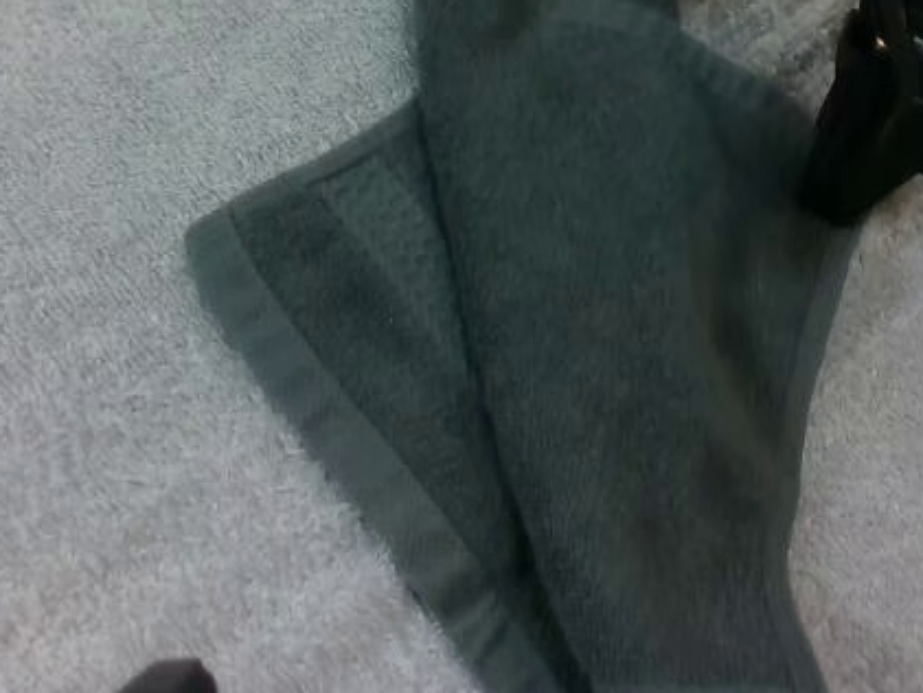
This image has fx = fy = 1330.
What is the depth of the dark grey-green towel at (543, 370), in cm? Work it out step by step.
Real size ≈ 15.2 cm
Endpoints: (356, 501), (791, 197)
Apparent size = √((791 - 356)² + (501 - 197)²) = 531 px
Distance from the camera = focal length × real size / apparent size = 1330 × 15.2 / 531 = 38.1 cm
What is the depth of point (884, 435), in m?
0.361
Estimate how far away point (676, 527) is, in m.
0.332
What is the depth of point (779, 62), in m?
0.412
